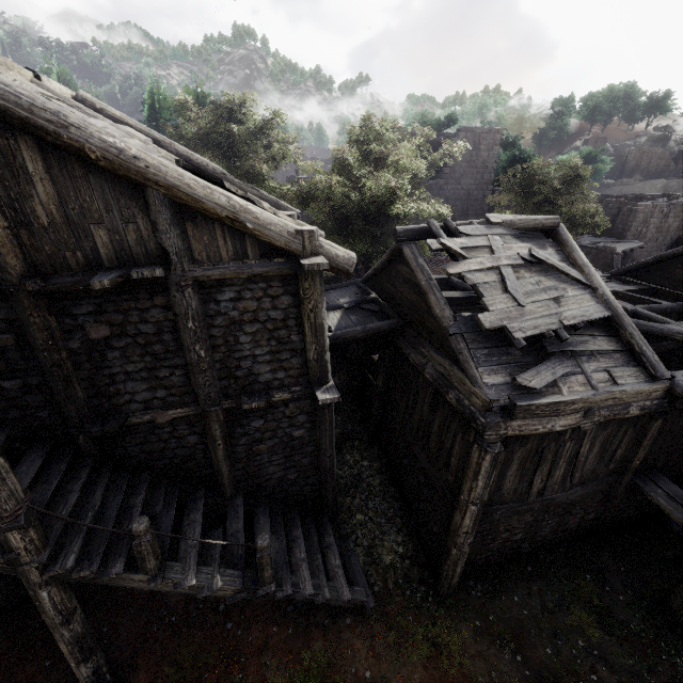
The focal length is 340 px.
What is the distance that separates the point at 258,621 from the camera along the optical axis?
8.12 meters

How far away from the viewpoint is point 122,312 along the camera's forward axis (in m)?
6.20

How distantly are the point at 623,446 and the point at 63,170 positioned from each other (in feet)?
42.9

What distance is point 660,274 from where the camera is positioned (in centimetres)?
1590

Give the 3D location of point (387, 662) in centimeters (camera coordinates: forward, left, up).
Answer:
(759, -103, -713)

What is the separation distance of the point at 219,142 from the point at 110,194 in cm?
1658

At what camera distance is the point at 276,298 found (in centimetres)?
689

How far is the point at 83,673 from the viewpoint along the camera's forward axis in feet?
20.9

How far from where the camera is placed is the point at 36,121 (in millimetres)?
4699

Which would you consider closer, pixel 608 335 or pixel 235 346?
pixel 235 346

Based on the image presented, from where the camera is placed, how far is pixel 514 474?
7961 mm

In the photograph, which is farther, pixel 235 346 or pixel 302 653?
pixel 302 653

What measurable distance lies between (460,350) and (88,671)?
970 cm

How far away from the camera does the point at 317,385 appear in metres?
7.73

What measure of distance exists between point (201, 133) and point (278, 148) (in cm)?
451

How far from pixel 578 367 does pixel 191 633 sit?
35.8ft

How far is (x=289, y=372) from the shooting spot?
25.1 ft

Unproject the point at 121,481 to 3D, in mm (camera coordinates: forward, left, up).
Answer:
(6980, 4505, -2869)

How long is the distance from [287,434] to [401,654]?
18.1 feet

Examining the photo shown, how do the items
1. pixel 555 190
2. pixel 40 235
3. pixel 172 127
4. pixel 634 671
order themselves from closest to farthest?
pixel 40 235
pixel 634 671
pixel 172 127
pixel 555 190

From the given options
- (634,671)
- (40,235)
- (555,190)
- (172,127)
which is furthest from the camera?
(555,190)

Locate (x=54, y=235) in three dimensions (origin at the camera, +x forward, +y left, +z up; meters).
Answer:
(5.45, 4.57, 1.69)

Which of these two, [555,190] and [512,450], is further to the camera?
[555,190]
